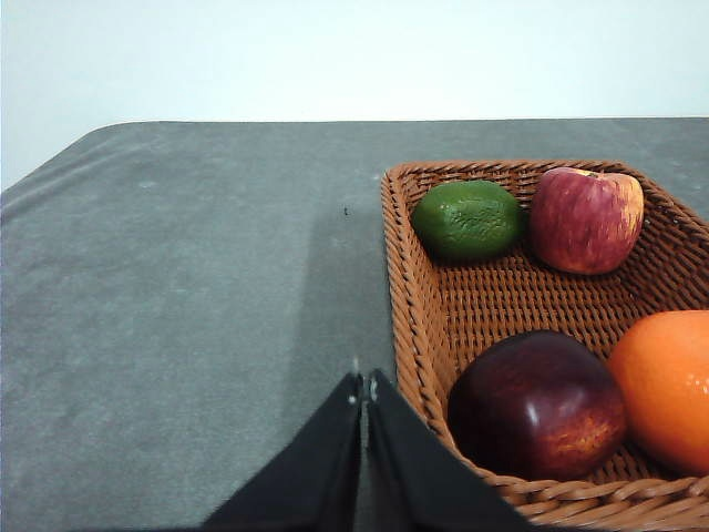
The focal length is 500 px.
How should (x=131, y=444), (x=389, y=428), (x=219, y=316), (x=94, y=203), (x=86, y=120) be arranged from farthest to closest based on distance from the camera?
(x=86, y=120), (x=94, y=203), (x=219, y=316), (x=131, y=444), (x=389, y=428)

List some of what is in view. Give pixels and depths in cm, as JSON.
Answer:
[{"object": "dark red apple", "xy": [537, 405], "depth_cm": 18.8}, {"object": "red-yellow apple", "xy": [586, 217], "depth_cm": 31.9}, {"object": "basket", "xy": [415, 288], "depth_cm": 25.7}, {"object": "orange", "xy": [665, 382], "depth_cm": 20.3}]

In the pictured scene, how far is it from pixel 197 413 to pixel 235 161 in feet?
1.280

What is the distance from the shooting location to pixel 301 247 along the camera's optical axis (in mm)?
418

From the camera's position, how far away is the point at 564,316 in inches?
12.58

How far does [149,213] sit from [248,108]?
0.292m

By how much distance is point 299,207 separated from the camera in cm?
48.1

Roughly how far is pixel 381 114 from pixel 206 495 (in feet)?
1.922

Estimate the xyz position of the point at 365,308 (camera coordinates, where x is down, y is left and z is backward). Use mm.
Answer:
(30, 3, -346)

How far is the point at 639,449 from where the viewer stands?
0.223 metres

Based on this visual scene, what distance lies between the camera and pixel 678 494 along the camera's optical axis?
0.158 m

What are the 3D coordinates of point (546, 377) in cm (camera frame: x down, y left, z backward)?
(4.3, -6.8, -19.4)

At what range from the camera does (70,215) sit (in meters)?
0.470

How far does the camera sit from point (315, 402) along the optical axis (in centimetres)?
27.6

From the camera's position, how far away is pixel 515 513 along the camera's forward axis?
71 millimetres

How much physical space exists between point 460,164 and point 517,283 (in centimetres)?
10.8

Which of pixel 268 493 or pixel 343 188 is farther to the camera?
pixel 343 188

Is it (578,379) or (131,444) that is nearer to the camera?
(578,379)
